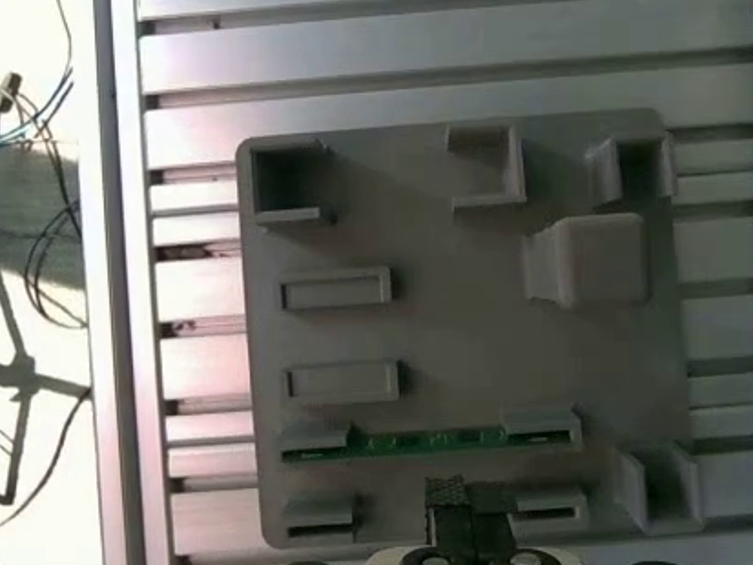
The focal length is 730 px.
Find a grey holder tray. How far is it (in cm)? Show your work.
Location: (464, 303)
Edges: (250, 351), (679, 318)
Size in the image = √((679 − 250)² + (351 − 318)²) = 430 px
Physical size ≈ 21.6 cm
Depth = focal length × physical size / size in the image = 730 × 21.6 / 430 = 36.7 cm
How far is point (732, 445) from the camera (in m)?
0.365
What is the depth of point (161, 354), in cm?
37.4
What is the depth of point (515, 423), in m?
0.338
